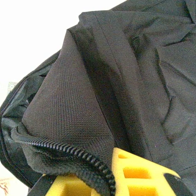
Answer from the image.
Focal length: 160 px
- the surface at (174, 41)/the zipper teeth at (72, 152) closer to camera: the zipper teeth at (72, 152)
- the surface at (174, 41)–the zipper teeth at (72, 152) distance: 13.4 in
- the surface at (175, 70) camera range: 12.1 in
- est. distance the surface at (71, 164) to the surface at (175, 70): 12.1 in
- the surface at (172, 27) depth (from camera): 12.7 in
- distance from camera to the surface at (50, 50): 15.7 in
- the surface at (144, 31) observed depth: 13.0 in
- 3D dist the surface at (172, 27) to the surface at (50, 50): 11.2 in
